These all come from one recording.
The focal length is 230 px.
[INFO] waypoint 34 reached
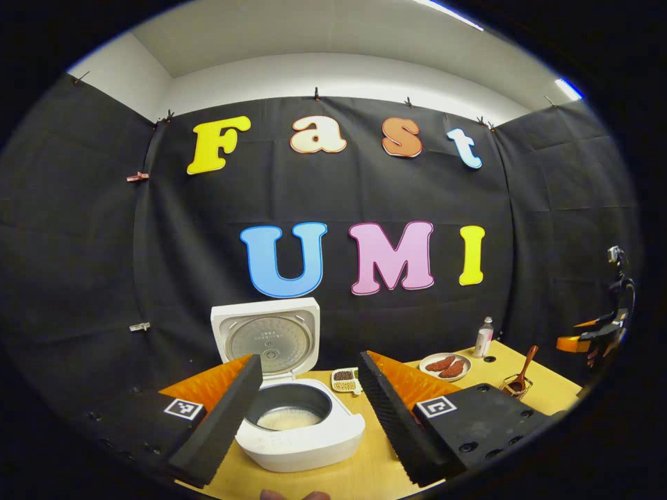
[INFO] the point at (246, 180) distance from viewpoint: 79 centimetres
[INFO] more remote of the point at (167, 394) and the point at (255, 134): The point at (255, 134)
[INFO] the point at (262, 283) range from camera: 80 centimetres
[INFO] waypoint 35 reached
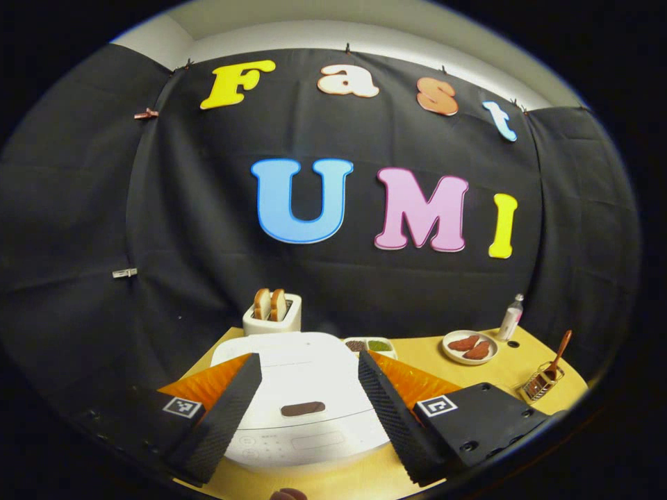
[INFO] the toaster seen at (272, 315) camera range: 50 centimetres
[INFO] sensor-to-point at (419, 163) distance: 68 centimetres
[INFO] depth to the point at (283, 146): 65 centimetres
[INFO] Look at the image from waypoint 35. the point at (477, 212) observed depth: 71 centimetres
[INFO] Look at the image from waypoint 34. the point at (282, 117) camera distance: 81 centimetres
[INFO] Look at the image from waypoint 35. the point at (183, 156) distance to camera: 61 centimetres
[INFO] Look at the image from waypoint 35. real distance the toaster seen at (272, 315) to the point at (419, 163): 71 centimetres
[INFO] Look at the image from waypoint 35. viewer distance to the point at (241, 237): 68 centimetres
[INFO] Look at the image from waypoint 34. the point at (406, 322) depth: 84 centimetres
